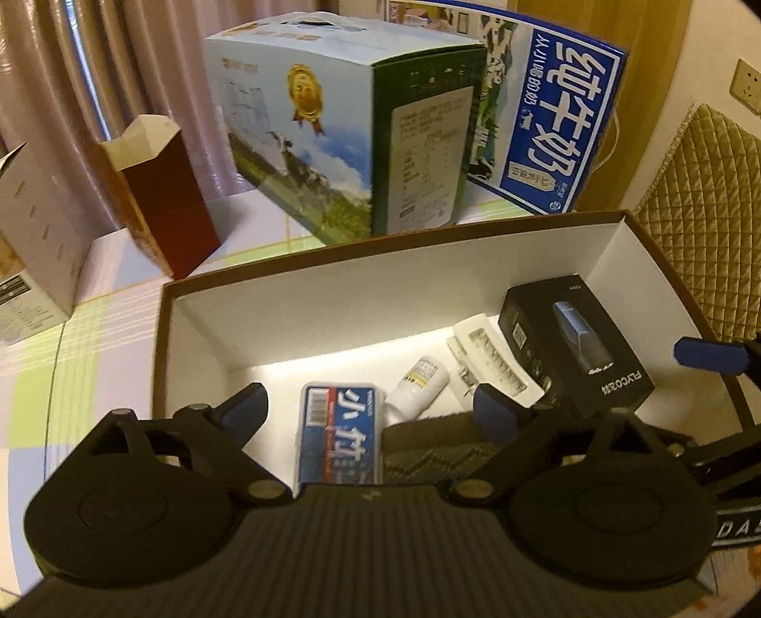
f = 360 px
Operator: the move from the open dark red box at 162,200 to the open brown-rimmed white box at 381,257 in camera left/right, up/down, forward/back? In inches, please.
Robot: right by 6.6 / down by 2.2 / back by 1.7
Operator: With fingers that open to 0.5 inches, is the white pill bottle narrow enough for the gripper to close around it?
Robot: No.
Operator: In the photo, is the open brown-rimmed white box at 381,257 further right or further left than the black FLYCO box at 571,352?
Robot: left
